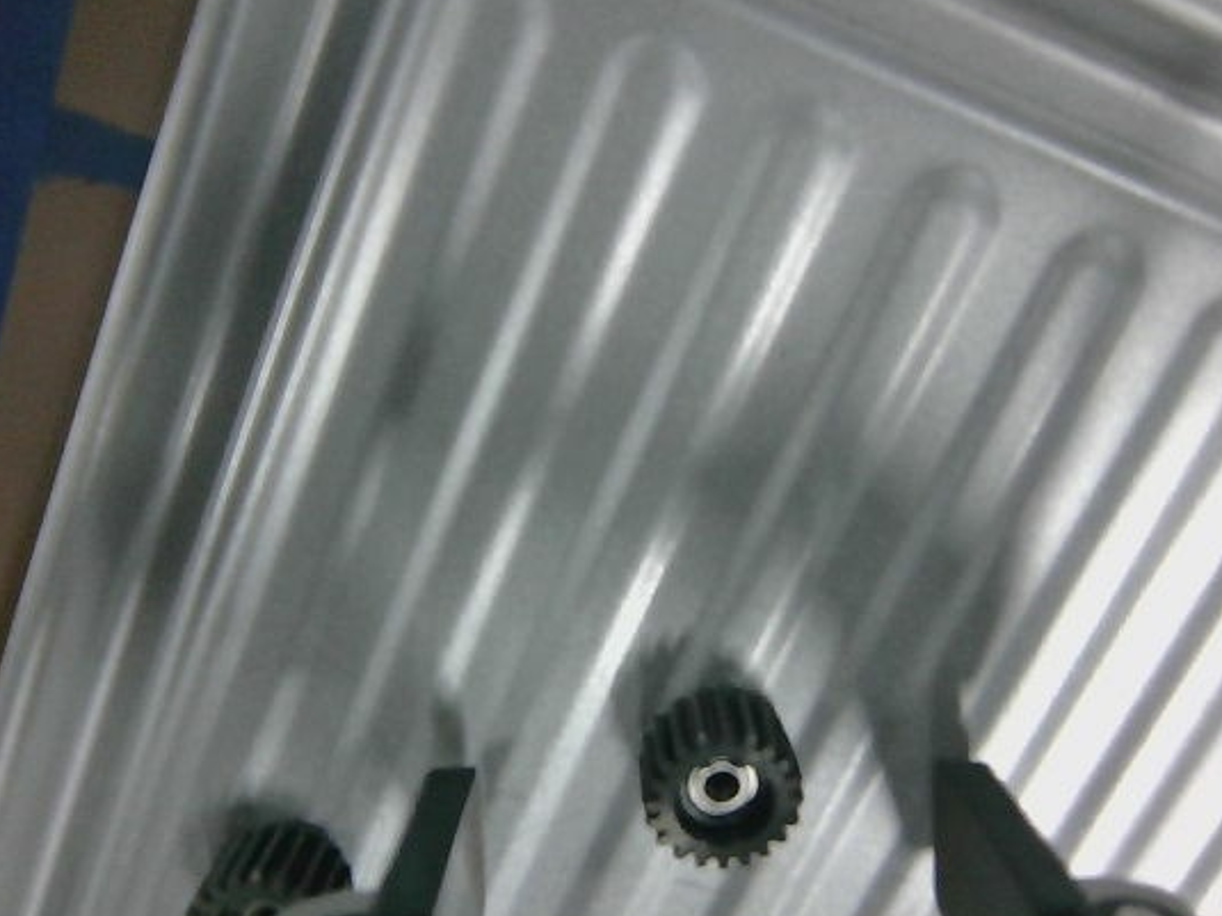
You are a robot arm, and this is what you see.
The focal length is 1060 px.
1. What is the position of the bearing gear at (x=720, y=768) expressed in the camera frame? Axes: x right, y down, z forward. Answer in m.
(0.013, 0.046, 0.145)
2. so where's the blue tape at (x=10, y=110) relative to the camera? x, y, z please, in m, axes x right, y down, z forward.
(-0.079, -0.042, 0.136)
